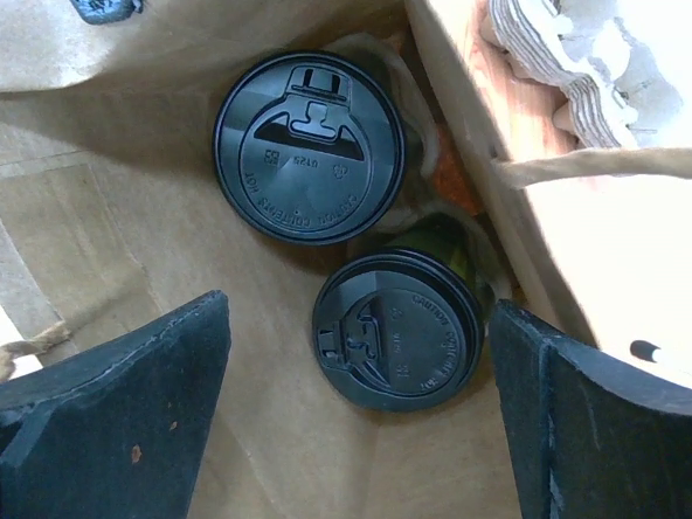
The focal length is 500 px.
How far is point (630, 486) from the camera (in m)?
0.064
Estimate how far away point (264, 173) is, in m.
0.210
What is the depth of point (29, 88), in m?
0.130
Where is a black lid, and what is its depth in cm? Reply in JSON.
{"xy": [309, 131], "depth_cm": 20.3}
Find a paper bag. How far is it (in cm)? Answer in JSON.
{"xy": [61, 108], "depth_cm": 14.9}
